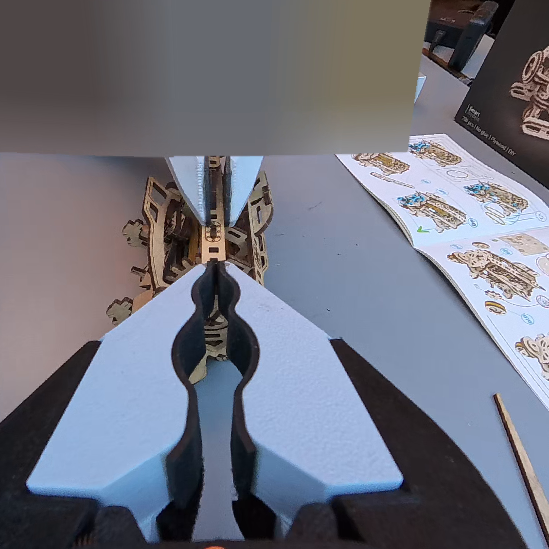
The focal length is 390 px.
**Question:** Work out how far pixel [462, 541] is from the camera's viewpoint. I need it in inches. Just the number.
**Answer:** 2.3

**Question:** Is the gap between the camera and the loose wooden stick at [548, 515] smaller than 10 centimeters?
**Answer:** No

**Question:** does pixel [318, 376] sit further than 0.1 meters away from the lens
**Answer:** No

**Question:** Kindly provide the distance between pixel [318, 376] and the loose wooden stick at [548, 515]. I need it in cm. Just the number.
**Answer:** 17.5

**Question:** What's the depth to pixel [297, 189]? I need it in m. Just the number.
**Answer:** 0.342

